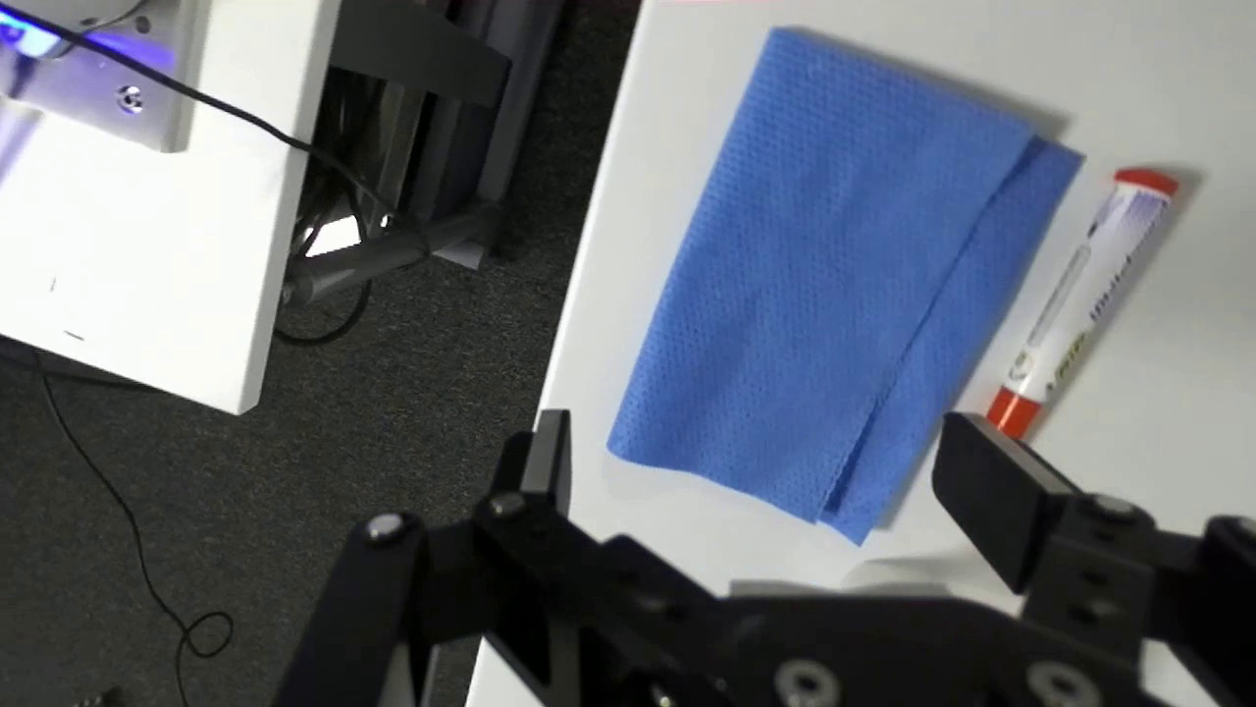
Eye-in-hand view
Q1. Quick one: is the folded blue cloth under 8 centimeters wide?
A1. no

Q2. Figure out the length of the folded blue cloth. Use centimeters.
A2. around 19.1 centimeters

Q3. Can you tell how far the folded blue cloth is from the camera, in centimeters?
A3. around 30.6 centimeters

